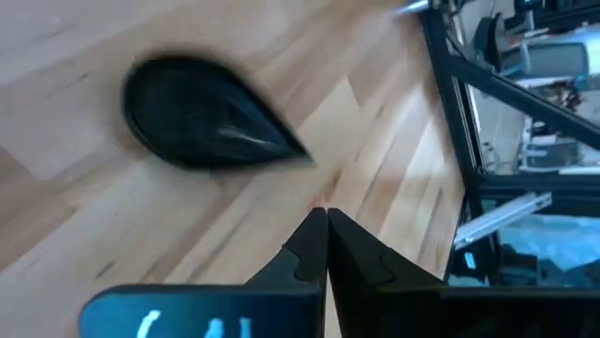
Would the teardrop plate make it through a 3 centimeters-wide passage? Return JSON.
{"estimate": false}

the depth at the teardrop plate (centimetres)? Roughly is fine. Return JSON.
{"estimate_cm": 14}

